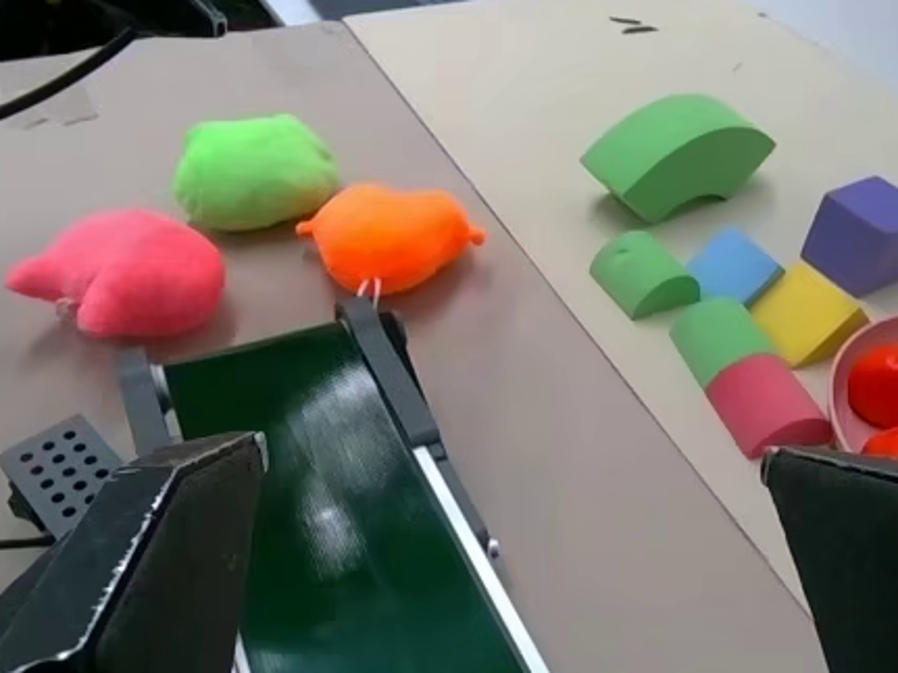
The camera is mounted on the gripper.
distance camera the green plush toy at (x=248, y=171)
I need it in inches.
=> The depth of the green plush toy at (x=248, y=171) is 18.6 inches.
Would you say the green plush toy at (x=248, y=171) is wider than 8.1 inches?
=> nope
